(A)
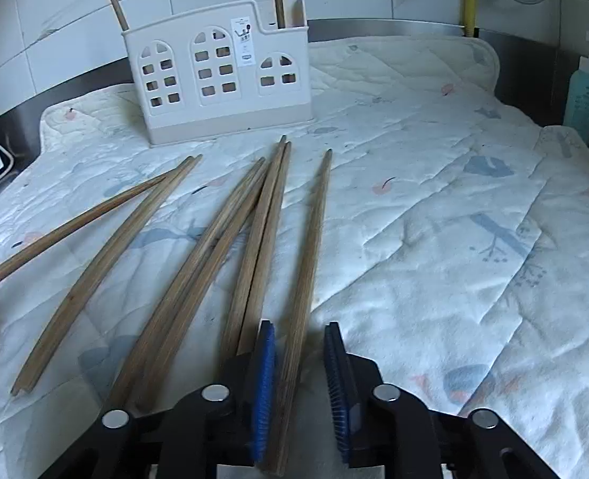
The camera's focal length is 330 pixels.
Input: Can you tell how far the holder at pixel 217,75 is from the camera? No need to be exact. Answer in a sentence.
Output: It's about 299 mm away.
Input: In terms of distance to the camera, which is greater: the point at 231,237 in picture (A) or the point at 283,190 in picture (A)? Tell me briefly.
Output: Looks like the point at 283,190 in picture (A).
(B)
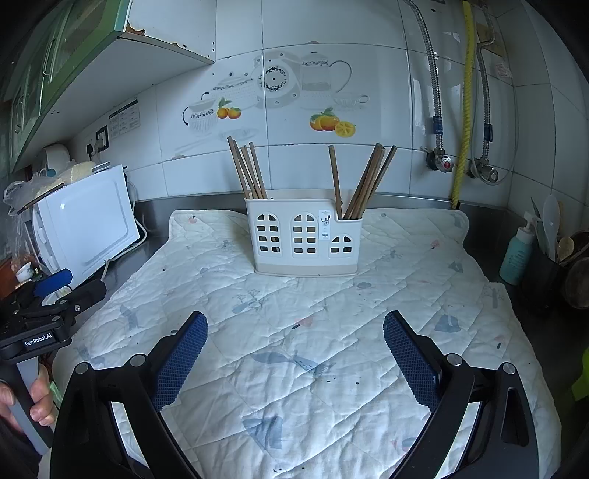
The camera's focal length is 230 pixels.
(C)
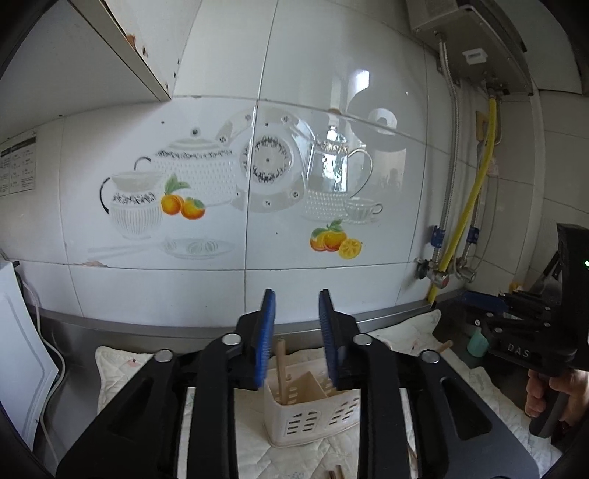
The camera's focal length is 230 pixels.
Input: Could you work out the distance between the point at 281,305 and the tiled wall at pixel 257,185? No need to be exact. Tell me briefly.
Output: approx 204 mm
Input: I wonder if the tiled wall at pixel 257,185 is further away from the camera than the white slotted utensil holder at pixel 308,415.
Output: Yes.
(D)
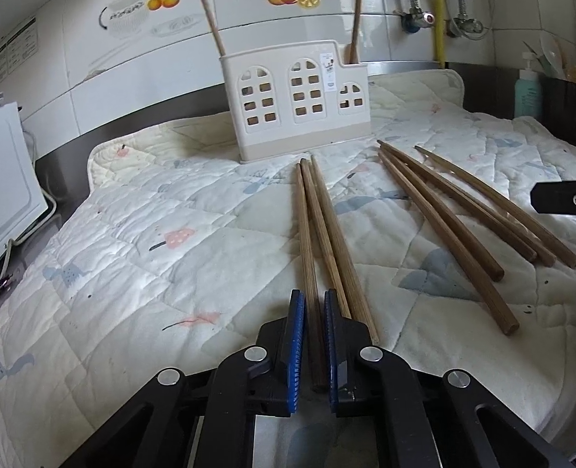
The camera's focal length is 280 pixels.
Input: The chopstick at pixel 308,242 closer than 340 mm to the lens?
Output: Yes.
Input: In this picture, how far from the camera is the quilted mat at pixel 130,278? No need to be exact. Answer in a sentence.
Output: The camera is 176 mm from the quilted mat at pixel 130,278.
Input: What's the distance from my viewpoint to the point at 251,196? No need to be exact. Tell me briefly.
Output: 259 mm or so.
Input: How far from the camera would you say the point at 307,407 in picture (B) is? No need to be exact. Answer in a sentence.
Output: I'd estimate 197 mm.
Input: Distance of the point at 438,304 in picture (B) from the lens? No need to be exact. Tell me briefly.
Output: Maybe 307 mm.
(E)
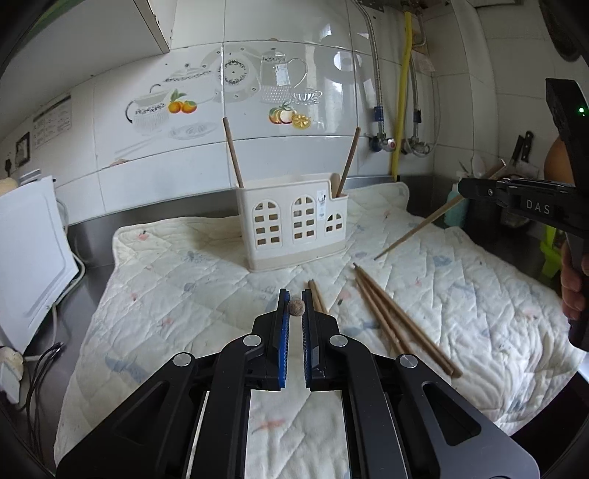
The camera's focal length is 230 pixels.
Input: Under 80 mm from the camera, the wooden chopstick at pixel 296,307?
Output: No.
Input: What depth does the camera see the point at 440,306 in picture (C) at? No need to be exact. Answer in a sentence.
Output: I'd estimate 509 mm.
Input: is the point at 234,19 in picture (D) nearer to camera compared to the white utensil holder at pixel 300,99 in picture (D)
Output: No.
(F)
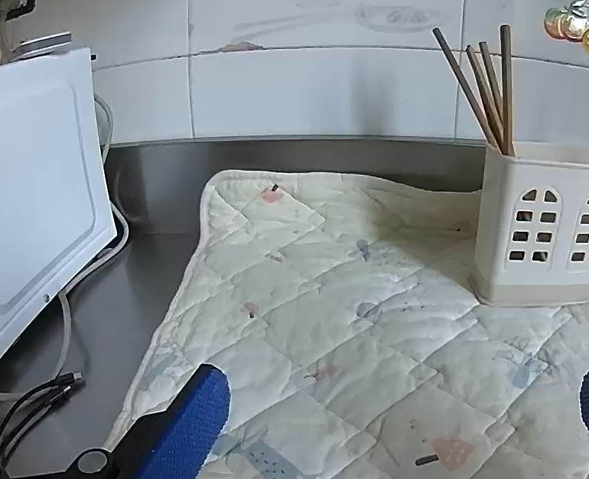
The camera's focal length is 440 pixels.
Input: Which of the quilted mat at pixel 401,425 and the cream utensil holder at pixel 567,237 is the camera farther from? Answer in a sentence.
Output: It's the cream utensil holder.
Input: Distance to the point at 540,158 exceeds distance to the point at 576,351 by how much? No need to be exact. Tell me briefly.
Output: Approximately 66 mm.
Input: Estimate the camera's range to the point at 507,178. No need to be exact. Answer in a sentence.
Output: I'd estimate 322 mm.
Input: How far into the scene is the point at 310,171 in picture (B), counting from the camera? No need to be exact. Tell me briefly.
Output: Approximately 502 mm.
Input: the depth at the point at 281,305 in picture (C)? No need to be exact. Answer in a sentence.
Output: I'd estimate 379 mm.
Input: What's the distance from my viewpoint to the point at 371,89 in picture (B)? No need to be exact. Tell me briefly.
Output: 382 mm, roughly.
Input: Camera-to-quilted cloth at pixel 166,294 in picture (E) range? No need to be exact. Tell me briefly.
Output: 315 mm, roughly.
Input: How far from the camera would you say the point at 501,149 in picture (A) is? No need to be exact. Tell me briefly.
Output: Depth: 252 mm.
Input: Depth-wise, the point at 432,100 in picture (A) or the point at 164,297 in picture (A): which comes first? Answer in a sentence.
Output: That's the point at 164,297 in picture (A).
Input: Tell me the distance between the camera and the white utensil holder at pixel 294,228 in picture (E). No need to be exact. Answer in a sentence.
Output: It's roughly 375 mm from the lens.
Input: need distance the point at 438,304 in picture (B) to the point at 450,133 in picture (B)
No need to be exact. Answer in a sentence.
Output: It comes to 390 mm.
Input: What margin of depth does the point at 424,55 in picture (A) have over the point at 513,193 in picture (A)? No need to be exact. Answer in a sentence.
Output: The point at 424,55 in picture (A) is farther by 203 mm.
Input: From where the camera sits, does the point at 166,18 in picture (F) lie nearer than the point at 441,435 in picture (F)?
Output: No.
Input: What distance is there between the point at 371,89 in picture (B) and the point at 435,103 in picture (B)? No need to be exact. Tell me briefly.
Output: About 146 mm.
